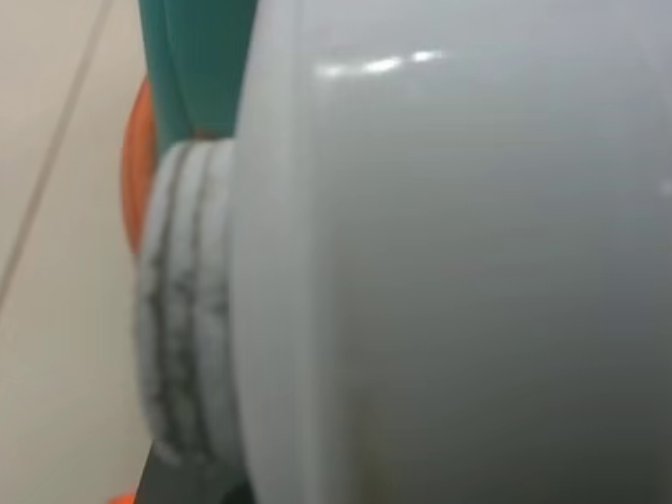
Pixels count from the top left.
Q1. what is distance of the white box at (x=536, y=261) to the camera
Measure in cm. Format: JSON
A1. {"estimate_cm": 5.0}

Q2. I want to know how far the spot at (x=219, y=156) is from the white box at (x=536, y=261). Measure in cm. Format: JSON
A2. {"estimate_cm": 3.0}

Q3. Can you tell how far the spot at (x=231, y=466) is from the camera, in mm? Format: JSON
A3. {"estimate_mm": 63}

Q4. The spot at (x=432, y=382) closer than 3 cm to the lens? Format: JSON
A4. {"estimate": false}

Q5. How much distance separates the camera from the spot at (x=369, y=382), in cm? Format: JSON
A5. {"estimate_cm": 5.1}

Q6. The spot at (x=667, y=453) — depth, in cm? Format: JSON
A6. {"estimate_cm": 5.1}

